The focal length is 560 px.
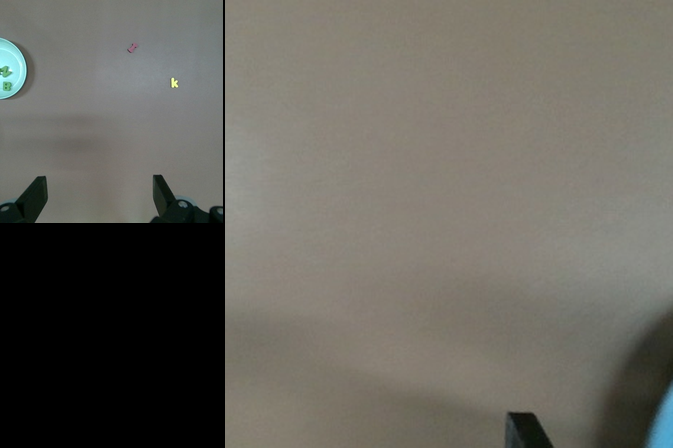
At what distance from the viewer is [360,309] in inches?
10.56

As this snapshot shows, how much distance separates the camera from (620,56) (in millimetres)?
287

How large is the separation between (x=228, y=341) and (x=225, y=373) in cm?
1.5

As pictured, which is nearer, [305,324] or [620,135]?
[305,324]

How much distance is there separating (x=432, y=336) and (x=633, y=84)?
158 mm

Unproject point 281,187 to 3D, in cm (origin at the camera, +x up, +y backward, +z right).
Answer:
(1.8, -26.5, -8.2)

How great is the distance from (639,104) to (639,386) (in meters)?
0.14

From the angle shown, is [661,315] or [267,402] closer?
[267,402]

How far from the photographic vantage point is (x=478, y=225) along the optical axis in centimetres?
27.6

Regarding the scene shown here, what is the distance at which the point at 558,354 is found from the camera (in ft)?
0.92

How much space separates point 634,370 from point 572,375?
3.0 cm

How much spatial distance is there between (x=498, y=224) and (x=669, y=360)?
10.6 centimetres

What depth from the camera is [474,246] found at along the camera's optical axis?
0.28 meters

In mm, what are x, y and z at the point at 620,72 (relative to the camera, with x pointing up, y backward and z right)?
(74, -287, 83)

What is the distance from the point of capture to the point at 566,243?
281 millimetres

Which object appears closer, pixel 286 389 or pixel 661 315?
pixel 286 389

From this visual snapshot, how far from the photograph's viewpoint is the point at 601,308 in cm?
28.2

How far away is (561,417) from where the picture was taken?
0.28 meters

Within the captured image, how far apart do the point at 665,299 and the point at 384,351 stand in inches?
5.44

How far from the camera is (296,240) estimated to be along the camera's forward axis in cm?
26.5

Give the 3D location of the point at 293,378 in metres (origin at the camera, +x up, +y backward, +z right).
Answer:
(-0.075, -0.263, -0.075)
